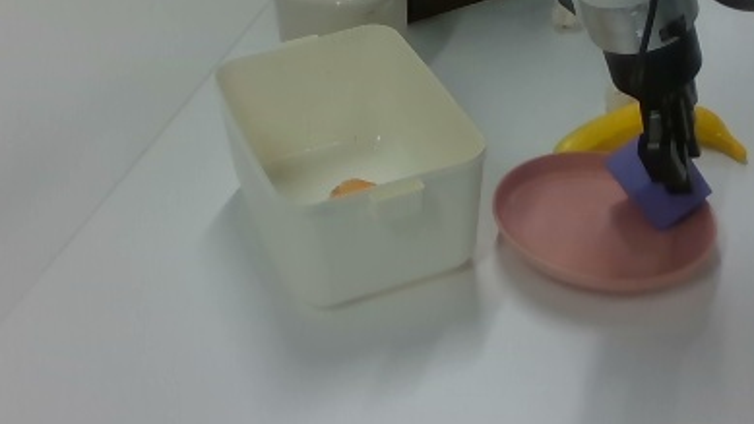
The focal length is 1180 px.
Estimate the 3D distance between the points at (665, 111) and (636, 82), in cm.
3.7
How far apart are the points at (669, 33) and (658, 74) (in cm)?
4.2
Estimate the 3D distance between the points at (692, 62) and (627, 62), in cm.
5.5
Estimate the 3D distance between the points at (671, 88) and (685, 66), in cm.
2.0
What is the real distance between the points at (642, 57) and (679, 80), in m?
0.034
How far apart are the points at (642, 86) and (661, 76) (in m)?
0.018
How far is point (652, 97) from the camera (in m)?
0.955
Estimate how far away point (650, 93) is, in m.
0.952
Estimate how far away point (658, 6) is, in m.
0.890
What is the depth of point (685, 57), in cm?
93.5
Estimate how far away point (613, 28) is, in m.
0.910
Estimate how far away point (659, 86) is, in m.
0.945
